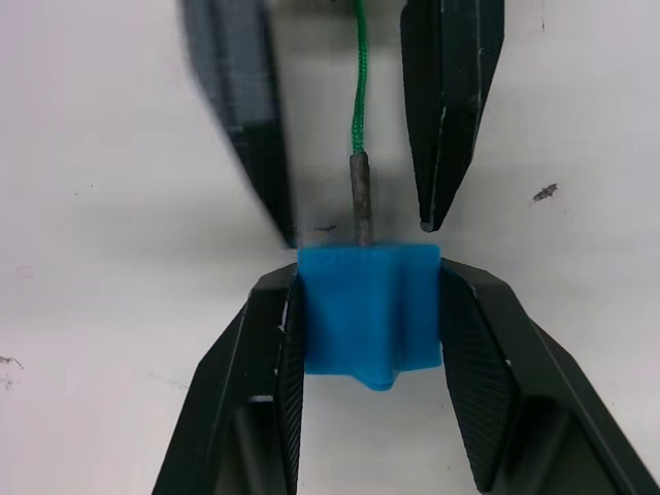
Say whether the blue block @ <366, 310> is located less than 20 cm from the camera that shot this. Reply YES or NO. YES
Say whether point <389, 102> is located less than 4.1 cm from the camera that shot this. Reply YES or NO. NO
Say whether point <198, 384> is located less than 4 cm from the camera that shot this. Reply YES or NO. NO
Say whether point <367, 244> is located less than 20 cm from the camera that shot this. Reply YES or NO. YES
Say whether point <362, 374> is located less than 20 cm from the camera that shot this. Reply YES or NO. YES
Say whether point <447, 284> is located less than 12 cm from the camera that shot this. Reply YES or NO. YES
